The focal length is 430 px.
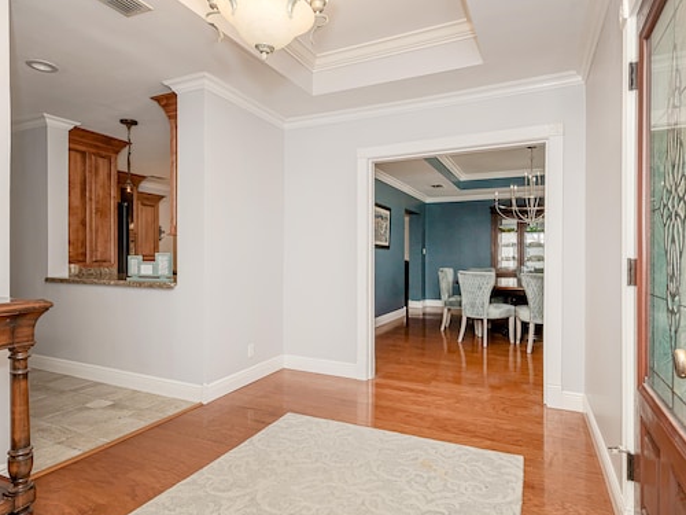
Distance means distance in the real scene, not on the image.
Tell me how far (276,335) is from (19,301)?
265 cm

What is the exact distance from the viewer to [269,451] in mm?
2447

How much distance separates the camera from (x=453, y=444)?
256 cm

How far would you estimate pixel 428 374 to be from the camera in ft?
13.6

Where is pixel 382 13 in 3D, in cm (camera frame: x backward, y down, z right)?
(-292, -161, 26)

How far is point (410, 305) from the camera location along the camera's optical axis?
358 inches

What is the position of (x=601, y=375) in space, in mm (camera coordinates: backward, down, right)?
(-2393, 649, 1416)

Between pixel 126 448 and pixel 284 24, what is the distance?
2442 mm

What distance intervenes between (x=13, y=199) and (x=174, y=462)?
3544 mm

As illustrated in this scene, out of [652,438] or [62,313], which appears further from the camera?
[62,313]

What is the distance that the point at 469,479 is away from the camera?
84.5 inches

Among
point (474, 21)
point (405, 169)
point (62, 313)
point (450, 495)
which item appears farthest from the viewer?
point (405, 169)

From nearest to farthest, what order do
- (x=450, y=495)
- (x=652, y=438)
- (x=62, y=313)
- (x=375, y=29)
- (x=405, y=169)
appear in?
1. (x=652, y=438)
2. (x=450, y=495)
3. (x=375, y=29)
4. (x=62, y=313)
5. (x=405, y=169)

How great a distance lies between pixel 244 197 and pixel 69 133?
7.05 ft

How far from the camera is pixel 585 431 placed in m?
2.79

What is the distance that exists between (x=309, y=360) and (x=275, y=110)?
7.82 ft

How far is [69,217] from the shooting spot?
4.29 meters

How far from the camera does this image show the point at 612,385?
6.74ft

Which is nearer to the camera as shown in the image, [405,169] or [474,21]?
[474,21]

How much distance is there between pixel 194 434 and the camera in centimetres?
271

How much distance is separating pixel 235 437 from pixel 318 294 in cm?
176

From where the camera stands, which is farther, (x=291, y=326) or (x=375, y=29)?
(x=291, y=326)

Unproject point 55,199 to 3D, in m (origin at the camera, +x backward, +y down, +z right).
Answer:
(-4.15, -0.55, -2.77)
